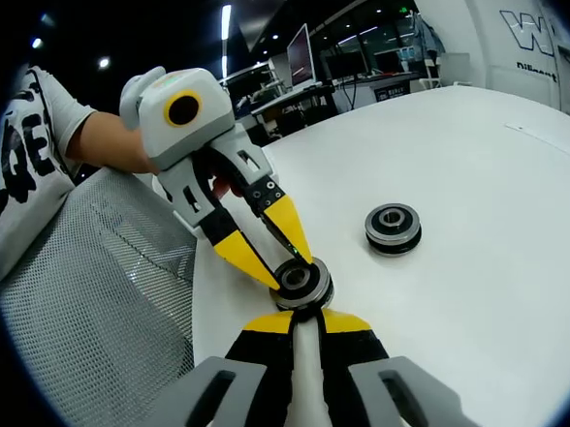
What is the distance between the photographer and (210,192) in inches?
6.27

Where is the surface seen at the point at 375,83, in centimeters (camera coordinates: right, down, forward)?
(81.5, -121.4, 148.8)

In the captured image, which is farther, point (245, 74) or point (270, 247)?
point (245, 74)

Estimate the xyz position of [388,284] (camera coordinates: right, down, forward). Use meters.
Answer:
(0.067, 0.047, 0.117)

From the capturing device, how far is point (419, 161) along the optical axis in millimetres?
215

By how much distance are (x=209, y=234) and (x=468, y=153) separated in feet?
1.029

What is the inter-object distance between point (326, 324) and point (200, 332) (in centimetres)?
11.7

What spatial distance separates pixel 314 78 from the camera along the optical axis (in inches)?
22.78

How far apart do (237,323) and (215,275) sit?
0.071 meters

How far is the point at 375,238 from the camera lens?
0.437 ft

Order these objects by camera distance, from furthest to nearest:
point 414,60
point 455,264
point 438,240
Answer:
point 414,60
point 438,240
point 455,264

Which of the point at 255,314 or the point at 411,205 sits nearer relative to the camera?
the point at 255,314

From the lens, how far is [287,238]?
0.447 feet

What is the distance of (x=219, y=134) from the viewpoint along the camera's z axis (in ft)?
0.509

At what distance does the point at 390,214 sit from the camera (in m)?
0.140

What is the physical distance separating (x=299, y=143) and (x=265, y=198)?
1.164 feet

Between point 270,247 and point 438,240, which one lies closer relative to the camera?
point 438,240

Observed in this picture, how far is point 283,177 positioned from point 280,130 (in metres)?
3.235

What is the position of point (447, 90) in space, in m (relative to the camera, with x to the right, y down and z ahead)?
(0.661, -0.520, 0.531)

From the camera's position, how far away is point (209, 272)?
0.205 meters

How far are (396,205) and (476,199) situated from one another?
90 millimetres

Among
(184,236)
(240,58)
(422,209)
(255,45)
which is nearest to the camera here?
(422,209)

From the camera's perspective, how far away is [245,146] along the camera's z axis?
158 mm
